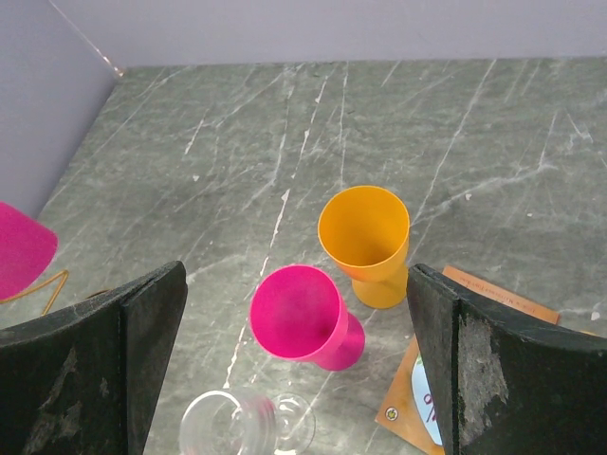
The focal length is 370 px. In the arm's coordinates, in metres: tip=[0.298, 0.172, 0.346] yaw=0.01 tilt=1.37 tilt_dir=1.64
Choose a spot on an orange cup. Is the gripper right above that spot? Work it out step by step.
Orange cup: pixel (365, 242)
Spot straight below the gripper: (389, 364)
Offset right in the image ≈ -0.008 m
Offset up in the image ≈ 0.122 m
Image right, in the arm's axes = (cos(yaw), sin(yaw)) = (cos(0.01), sin(0.01)) = (1.000, 0.010)
Image up, in the arm's axes = (-sin(yaw), cos(yaw)) = (-0.010, 1.000)
Move = offset right * image right + offset up * image up = -0.008 * (1.000, 0.010) + 0.122 * (-0.010, 1.000) = (-0.009, 0.122) m
Goal = tip + move = (0.298, 0.172) + (-0.009, 0.122) = (0.289, 0.294) m
Distance to move = sqrt((-0.009)^2 + 0.122^2) = 0.122 m
Lined up (within 0.02 m)? 0.122 >= 0.02, so no
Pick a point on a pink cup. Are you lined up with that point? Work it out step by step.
Pink cup: pixel (303, 318)
Spot straight below the gripper: (389, 364)
Offset right in the image ≈ -0.079 m
Offset up in the image ≈ 0.041 m
Image right, in the arm's axes = (cos(yaw), sin(yaw)) = (cos(0.01), sin(0.01)) = (1.000, 0.010)
Image up, in the arm's axes = (-sin(yaw), cos(yaw)) = (-0.010, 1.000)
Move = offset right * image right + offset up * image up = -0.079 * (1.000, 0.010) + 0.041 * (-0.010, 1.000) = (-0.079, 0.040) m
Goal = tip + move = (0.298, 0.172) + (-0.079, 0.040) = (0.219, 0.212) m
Distance to move = sqrt((-0.079)^2 + 0.040^2) = 0.089 m
Lined up (within 0.02 m)? 0.089 >= 0.02, so no
